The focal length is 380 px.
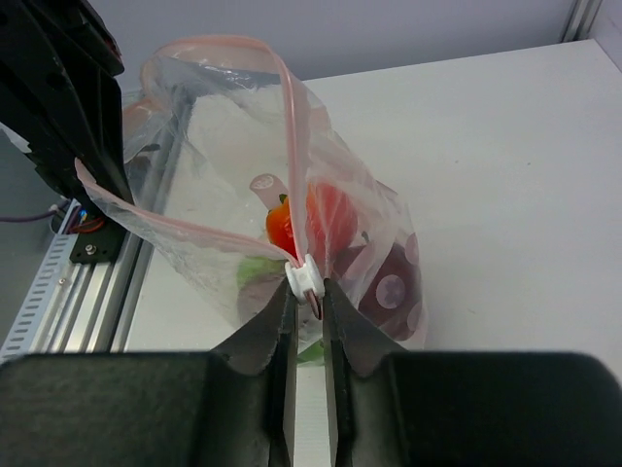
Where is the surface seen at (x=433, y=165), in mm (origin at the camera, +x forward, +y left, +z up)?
(531, -166, 100)

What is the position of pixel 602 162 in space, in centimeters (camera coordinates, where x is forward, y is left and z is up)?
(48.8, -37.3, 9.7)

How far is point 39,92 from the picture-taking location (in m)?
0.17

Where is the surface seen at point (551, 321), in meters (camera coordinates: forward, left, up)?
(0.385, -0.242, -0.086)

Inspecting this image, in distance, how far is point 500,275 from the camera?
0.42 metres

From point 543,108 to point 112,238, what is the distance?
65.5 cm

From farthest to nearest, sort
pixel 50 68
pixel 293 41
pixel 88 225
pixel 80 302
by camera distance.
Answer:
pixel 293 41, pixel 88 225, pixel 80 302, pixel 50 68

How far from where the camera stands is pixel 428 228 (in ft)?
1.55

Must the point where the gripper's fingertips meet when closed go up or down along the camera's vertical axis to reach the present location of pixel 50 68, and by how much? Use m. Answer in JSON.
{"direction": "up", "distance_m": 0.095}

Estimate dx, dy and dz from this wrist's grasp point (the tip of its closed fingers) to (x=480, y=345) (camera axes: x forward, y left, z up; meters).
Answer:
(0.233, -0.169, -0.090)

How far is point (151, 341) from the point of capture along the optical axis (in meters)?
0.44

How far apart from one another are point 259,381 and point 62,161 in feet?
0.67

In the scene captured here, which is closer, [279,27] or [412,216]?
[412,216]

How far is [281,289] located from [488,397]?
0.10m

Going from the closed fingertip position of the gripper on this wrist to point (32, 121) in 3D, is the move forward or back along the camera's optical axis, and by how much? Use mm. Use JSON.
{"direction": "forward", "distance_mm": 33}

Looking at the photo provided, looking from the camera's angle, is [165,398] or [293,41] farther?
[293,41]

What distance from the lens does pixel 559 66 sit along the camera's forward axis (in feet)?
2.00

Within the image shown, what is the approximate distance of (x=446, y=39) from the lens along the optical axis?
2.238ft

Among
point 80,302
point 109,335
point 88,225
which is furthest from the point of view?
point 88,225

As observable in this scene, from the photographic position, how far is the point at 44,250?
55.5 centimetres

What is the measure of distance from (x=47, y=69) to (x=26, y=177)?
2.064ft

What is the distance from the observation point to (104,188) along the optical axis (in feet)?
0.69

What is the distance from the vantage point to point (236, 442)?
51 millimetres

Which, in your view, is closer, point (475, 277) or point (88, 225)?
point (475, 277)

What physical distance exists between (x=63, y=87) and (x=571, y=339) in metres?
0.45

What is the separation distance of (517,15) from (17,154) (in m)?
0.94

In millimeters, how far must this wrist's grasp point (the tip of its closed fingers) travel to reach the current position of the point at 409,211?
367
